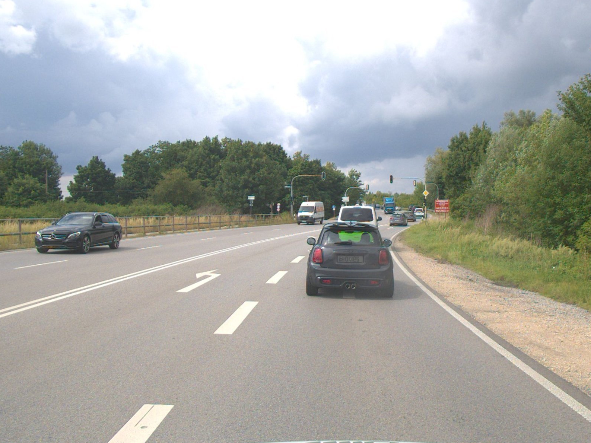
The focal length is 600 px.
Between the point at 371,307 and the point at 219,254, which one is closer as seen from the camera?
the point at 371,307

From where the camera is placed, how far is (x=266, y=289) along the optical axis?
12.7 meters

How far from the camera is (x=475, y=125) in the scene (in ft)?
229

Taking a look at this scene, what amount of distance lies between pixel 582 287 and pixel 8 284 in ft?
41.6

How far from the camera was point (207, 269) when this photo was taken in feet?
55.7

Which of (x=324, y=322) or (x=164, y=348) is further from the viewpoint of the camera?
(x=324, y=322)

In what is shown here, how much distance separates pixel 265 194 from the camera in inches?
3142

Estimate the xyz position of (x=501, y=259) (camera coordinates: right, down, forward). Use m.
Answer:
(7.16, 1.27, 20.70)

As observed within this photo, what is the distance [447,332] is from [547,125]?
30622 millimetres

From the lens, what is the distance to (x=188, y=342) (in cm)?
738

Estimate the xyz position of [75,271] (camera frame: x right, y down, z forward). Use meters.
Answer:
(-5.82, 1.25, 16.24)

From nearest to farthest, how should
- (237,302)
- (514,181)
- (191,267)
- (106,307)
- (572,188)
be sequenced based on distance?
1. (106,307)
2. (237,302)
3. (191,267)
4. (572,188)
5. (514,181)

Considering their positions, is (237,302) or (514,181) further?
(514,181)

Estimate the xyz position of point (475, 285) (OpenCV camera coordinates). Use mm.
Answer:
(4439, 1508, 14631)

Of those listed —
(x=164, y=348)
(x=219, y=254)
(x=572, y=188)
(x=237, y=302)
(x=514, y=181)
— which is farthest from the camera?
(x=514, y=181)

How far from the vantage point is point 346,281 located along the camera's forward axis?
11.1 metres

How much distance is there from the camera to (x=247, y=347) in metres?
7.11

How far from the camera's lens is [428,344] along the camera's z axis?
289 inches

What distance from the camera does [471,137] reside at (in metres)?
67.6

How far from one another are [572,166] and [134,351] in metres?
23.2

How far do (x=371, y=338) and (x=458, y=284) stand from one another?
24.4 ft

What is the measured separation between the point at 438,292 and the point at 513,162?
27330 mm

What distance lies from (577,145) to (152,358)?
23.6 meters
